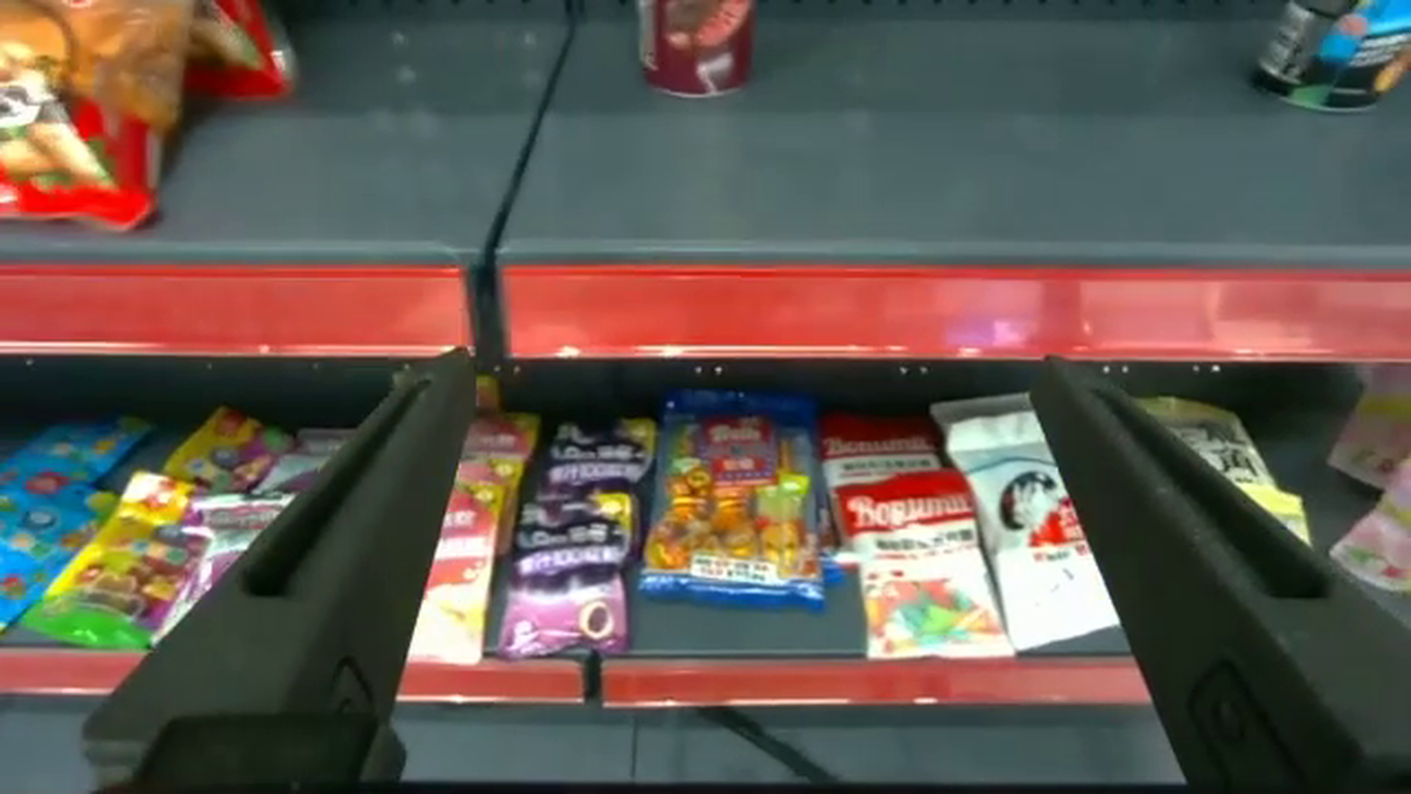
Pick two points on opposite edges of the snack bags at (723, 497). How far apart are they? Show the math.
True size ≈ 15.1 cm
Endpoints: (655, 496), (814, 499)
Size in the image = √((814 − 655)² + (499 − 496)²) = 159 px
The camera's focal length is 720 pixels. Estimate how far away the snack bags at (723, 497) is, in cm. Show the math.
Depth = focal length × true size ÷ size in the image = 720 × 15.1 ÷ 159 = 68.4 cm
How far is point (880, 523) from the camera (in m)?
0.661
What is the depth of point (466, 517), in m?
0.667
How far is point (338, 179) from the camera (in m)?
0.364
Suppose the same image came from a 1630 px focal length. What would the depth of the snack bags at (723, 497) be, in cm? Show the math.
Depth = focal length × true size ÷ size in the image = 1630 × 15.1 ÷ 159 = 154.8 cm
